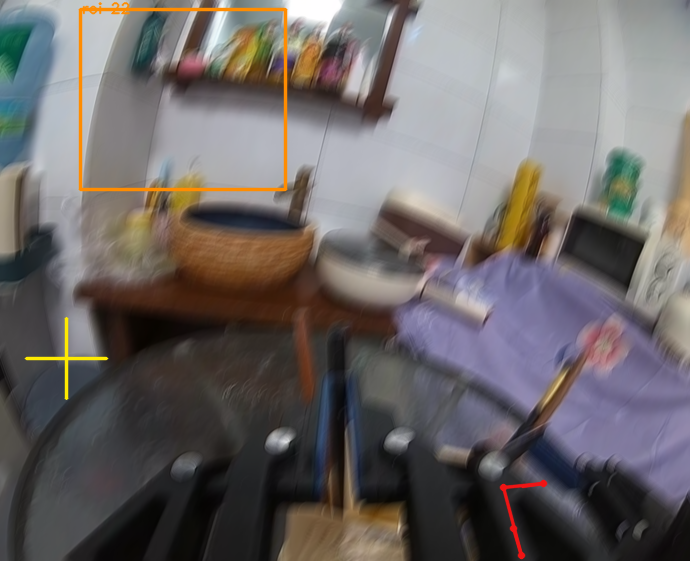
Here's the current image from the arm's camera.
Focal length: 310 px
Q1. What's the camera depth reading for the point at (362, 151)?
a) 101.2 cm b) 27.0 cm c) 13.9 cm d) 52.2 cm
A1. a) 101.2 cm

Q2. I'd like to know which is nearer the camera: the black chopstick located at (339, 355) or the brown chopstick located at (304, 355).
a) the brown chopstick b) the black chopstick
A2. b) the black chopstick

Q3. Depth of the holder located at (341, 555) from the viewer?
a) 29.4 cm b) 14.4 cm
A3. b) 14.4 cm

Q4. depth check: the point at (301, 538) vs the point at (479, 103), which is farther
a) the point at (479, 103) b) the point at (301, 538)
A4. a) the point at (479, 103)

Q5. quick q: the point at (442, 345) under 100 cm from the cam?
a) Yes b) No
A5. a) Yes

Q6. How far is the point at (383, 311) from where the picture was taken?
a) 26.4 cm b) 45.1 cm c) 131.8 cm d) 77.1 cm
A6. d) 77.1 cm

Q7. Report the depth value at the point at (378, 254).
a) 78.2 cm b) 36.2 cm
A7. a) 78.2 cm

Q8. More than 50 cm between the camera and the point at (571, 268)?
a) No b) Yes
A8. b) Yes

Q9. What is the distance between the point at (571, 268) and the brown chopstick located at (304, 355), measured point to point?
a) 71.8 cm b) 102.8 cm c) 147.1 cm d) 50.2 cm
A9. b) 102.8 cm

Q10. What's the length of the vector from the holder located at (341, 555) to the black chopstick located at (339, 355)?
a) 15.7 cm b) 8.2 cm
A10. a) 15.7 cm

